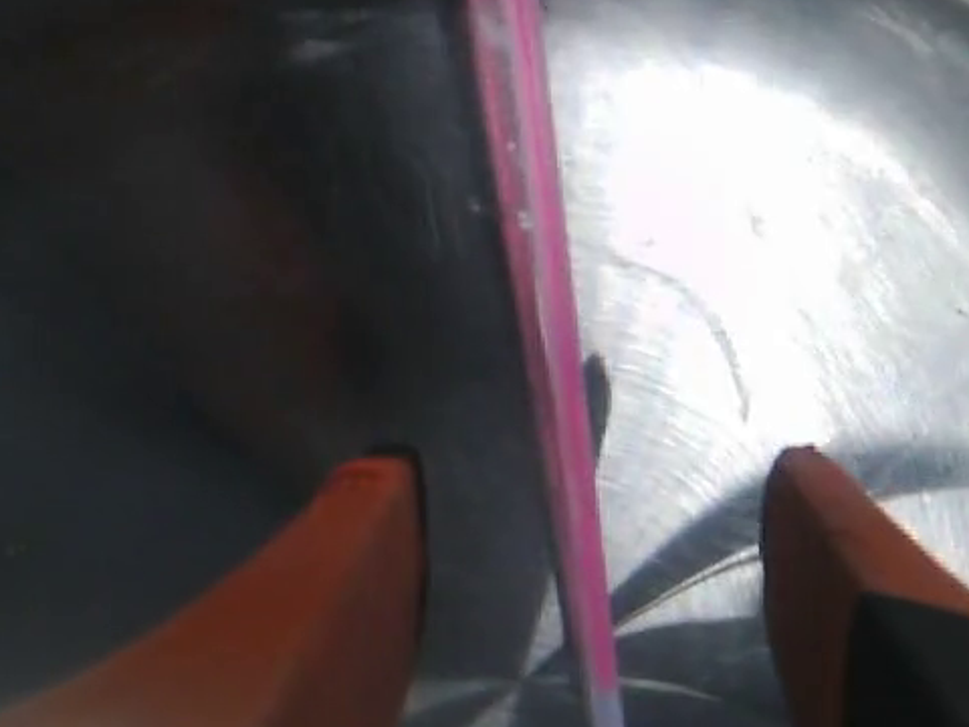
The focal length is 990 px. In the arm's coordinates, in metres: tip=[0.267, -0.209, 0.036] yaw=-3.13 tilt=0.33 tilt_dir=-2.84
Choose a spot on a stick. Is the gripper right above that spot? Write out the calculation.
Stick: pixel (523, 156)
Going straight down, the gripper lands at: (553, 437)
Offset right in the image ≈ -0.003 m
Offset up in the image ≈ 0.040 m
Image right, in the arm's axes = (cos(yaw), sin(yaw)) = (cos(-3.13), sin(-3.13)) = (-1.000, -0.012)
Image up, in the arm's axes = (-sin(yaw), cos(yaw)) = (0.012, -1.000)
Move = offset right · image right + offset up · image up = -0.003 · (-1.000, -0.012) + 0.040 · (0.012, -1.000) = (0.003, -0.040) m
Target = tip + move = (0.267, -0.209) + (0.003, -0.040) = (0.270, -0.249) m
Length of the move = √(0.003² + (-0.040)²) = 0.040 m
Lined up (within 0.02 m)? 0.040 ≥ 0.02, so no
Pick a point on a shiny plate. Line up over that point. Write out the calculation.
Shiny plate: pixel (877, 279)
Going straight down, the gripper lands at: (553, 437)
Offset right in the image ≈ 0.049 m
Offset up in the image ≈ 0.019 m
Image right, in the arm's axes = (cos(yaw), sin(yaw)) = (cos(-3.13), sin(-3.13)) = (-1.000, -0.012)
Image up, in the arm's axes = (-sin(yaw), cos(yaw)) = (0.012, -1.000)
Move = offset right · image right + offset up · image up = 0.049 · (-1.000, -0.012) + 0.019 · (0.012, -1.000) = (-0.049, -0.020) m
Target = tip + move = (0.267, -0.209) + (-0.049, -0.020) = (0.218, -0.229) m
Length of the move = √((-0.049)² + (-0.020)²) = 0.053 m
Lined up before the move (within 0.02 m)? 0.053 ≥ 0.02, so no
